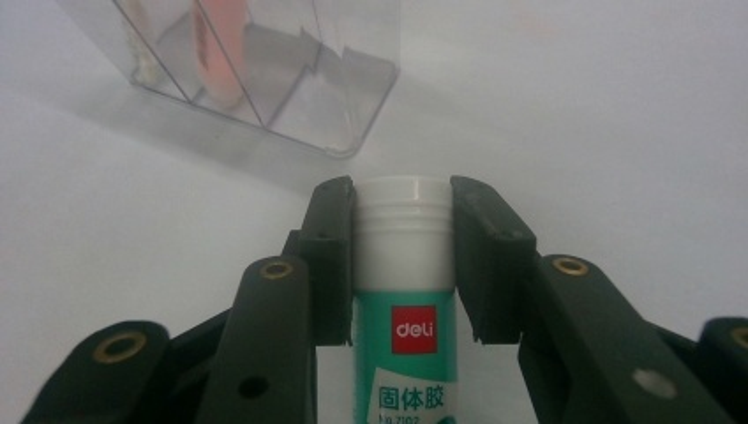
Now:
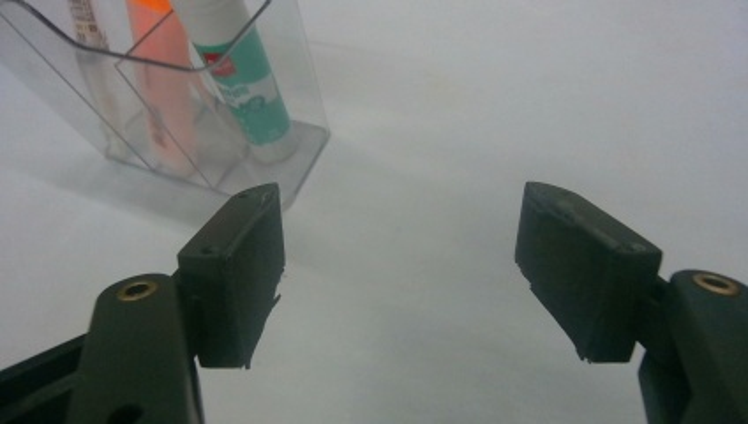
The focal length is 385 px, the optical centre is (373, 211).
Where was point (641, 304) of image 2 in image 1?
on the gripper
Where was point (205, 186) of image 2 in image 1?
[254, 124]
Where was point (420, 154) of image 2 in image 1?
[507, 99]
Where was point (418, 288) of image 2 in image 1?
hidden
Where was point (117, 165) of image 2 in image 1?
[145, 93]
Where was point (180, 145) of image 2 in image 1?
[235, 70]
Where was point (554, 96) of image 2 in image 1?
[665, 37]
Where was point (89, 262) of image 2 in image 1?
[122, 206]
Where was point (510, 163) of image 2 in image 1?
[614, 115]
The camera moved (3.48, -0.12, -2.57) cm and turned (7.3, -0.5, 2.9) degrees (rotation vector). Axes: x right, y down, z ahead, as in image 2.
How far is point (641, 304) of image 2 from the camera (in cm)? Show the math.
In image 1: it moves with the camera, so can't triangulate
Depth by eye ≈ 7.1 cm
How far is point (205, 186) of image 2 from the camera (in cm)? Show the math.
In image 1: (254, 124)
Lens distortion: small
With the camera's turn undone = (254, 124) rotated by (-7.3, 0.5, -2.9) degrees = (257, 180)
Disparity in x = 257 - 205 = 52 px
Pixels from centre = 257 - 373 = -116 px
Depth = (focal length * move right - pixels from centre * move ahead) / disparity = (385 * 3.48 - (-116) * (-2.57)) / 52 = (1339.8 - 298.12) / 52 = 1041.68 / 52 = 20.0 cm
